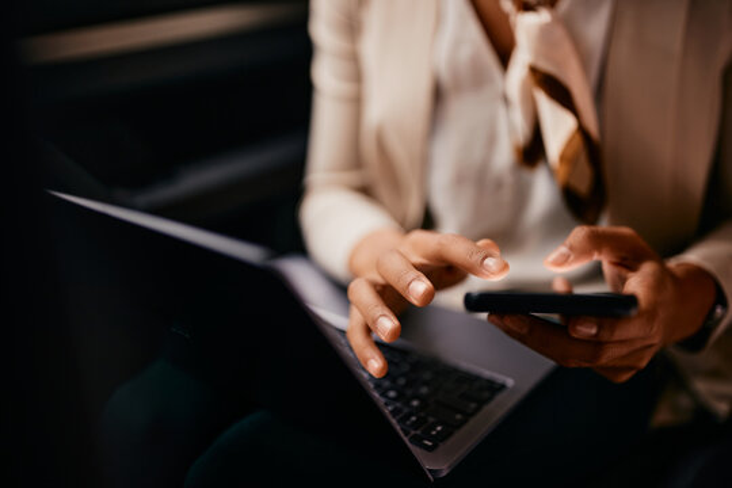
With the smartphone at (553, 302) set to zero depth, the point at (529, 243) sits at 348 mm.
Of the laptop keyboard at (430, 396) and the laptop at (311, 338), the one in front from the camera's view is the laptop.
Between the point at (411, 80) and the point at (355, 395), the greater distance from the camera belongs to the point at (411, 80).
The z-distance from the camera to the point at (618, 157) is 816 mm.
